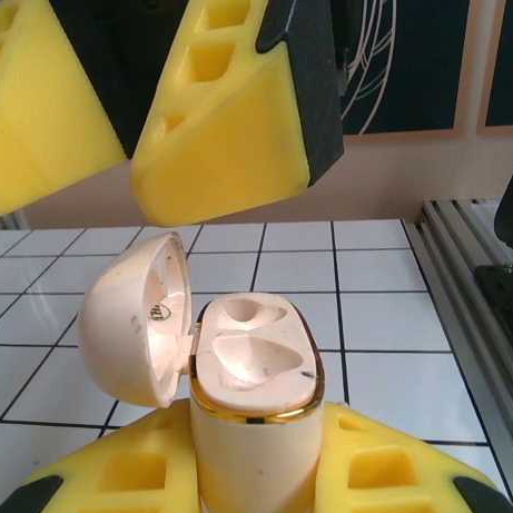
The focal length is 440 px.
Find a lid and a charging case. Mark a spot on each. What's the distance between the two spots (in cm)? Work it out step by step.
Lid: pixel (127, 316), depth ≈ 6.2 cm
Charging case: pixel (255, 435), depth ≈ 6.1 cm
Gap across the image ≈ 2.4 cm
Depth gap = 6.2 - 6.1 = 0.1 cm
Distance = √(gap across the image² + depth gap²) = √(2.4² + 0.1²) = 2.4 cm
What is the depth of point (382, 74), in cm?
61.4
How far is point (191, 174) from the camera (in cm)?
8.6
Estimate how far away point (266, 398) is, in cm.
6.3
